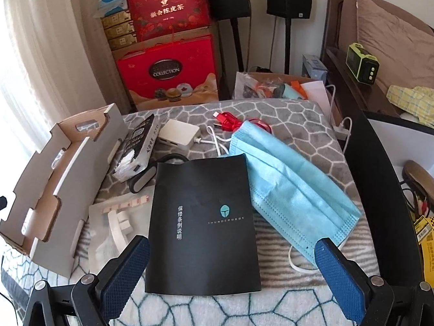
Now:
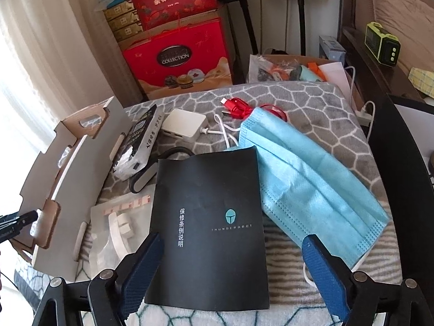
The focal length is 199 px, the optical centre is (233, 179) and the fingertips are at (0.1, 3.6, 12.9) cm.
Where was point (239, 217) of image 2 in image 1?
[233, 211]
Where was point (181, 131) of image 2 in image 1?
[176, 139]
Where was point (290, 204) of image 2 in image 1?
[275, 200]
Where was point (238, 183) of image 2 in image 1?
[231, 184]
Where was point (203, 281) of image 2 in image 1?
[201, 269]
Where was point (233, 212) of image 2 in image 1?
[227, 208]
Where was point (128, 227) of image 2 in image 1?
[127, 223]
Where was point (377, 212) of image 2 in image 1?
[350, 208]
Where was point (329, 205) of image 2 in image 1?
[308, 201]
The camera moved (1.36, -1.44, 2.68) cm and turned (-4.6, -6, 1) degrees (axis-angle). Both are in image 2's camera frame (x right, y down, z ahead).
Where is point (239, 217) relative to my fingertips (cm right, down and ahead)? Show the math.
Same point in image 1: (233, 211)
Lens distortion: small
Without the rotation = (233, 211) rotated by (4.6, 6, -1) degrees = (254, 195)
Parallax in y = 195 − 217 = -22 px
Pixels from centre = 195 − 179 = 16 px
Depth = (focal length × move down − pixels from centre × move ahead) ÷ parallax = (199 × (-1.44) − 16 × 2.68) ÷ (-22) = (-286.56 − 42.88) ÷ (-22) = -329.44 ÷ (-22) = 15.0 cm
Right of the camera = (x − centre x) × depth ÷ focal length = (239 − 233) × 15.0 ÷ 199 = 0.5 cm
Down from the camera = (y − centre y) × depth ÷ focal length = (217 − 179) × 15.0 ÷ 199 = 2.9 cm
From the fingertips = (right, down, depth) − fingertips = (0.5, 2.9, 15.0) − (0.1, 3.6, 12.9) = (0.4, -0.7, 2.1) cm
Would closing now pinch that exact spot? no
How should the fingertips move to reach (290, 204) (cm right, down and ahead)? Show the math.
Same point in image 1: (275, 200)
Lens distortion: small
Without the rotation = (275, 200) rotated by (4.6, 6, -1) degrees = (297, 183)
Parallax in y = 183 − 204 = -21 px
Pixels from centre = 183 − 179 = 4 px
Depth = (focal length × move down − pixels from centre × move ahead) ÷ parallax = (199 × (-1.44) − 4 × 2.68) ÷ (-21) = (-286.56 − 10.72) ÷ (-21) = -297.28 ÷ (-21) = 14.2 cm
Right of the camera = (x − centre x) × depth ÷ focal length = (290 − 233) × 14.2 ÷ 199 = 4.1 cm
Down from the camera = (y − centre y) × depth ÷ focal length = (204 − 179) × 14.2 ÷ 199 = 1.8 cm
From the fingertips = (right, down, depth) − fingertips = (4.1, 1.8, 14.2) − (0.1, 3.6, 12.9) = (4.0, -1.8, 1.3) cm
Would closing now pinch that exact spot? no
